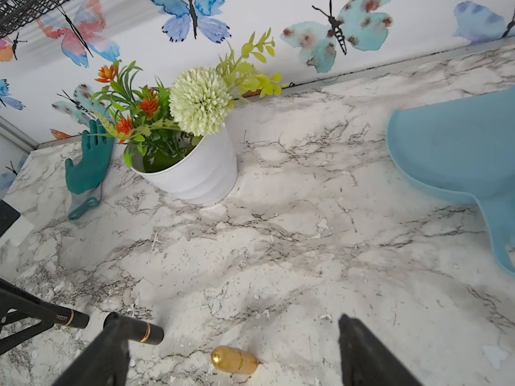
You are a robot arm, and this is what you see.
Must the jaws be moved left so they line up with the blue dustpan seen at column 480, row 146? no
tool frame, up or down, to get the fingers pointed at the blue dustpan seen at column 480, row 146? down
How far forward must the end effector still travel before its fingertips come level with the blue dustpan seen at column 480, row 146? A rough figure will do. 0.21 m
